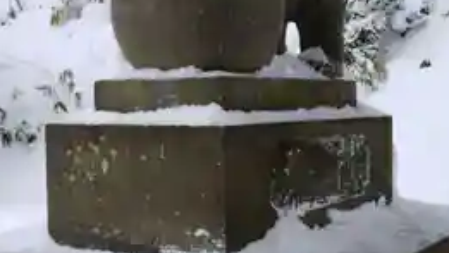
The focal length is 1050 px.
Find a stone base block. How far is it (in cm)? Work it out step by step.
Pixel: (209, 178)
Endpoints: (50, 195), (391, 157)
Apparent size = sqrt((391 - 50)^2 + (195 - 157)^2) = 343 px
Actual size ≈ 80.8 cm
Distance = focal length * actual size / apparent size = 1050 * 80.8 / 343 = 247.3 cm
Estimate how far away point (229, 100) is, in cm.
246.4
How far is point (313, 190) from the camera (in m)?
2.560
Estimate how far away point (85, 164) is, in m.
2.555
